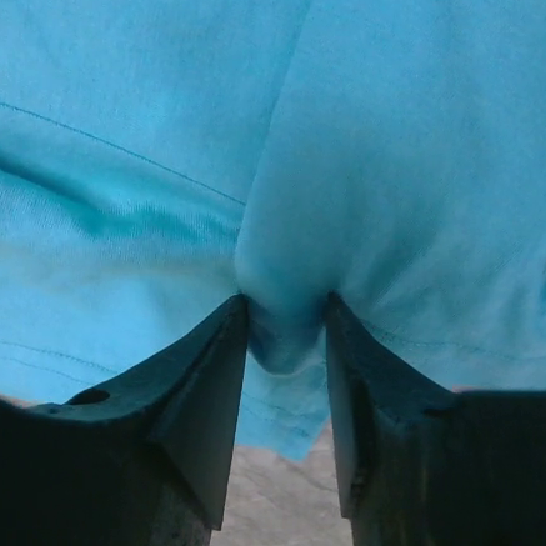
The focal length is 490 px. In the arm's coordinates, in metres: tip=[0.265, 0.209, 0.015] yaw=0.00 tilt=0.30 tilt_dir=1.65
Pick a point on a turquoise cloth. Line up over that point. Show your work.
Turquoise cloth: pixel (285, 311)
Spot straight below the gripper: (284, 307)
Error right in the image ≈ 0.001 m
Error up in the image ≈ 0.001 m
Image right, in the arm's axes = (cos(yaw), sin(yaw)) = (cos(0.00), sin(0.00)) = (1.000, 0.000)
Image up, in the arm's axes = (-sin(yaw), cos(yaw)) = (0.000, 1.000)
Move = error right · image right + error up · image up = 0.001 · (1.000, 0.000) + 0.001 · (0.000, 1.000) = (0.001, 0.001) m
Target = tip + move = (0.265, 0.209) + (0.001, 0.001) = (0.266, 0.210) m
Distance to move = √(0.001² + 0.001²) = 0.001 m
Lined up already (within 0.02 m)? 0.001 < 0.02, so yes
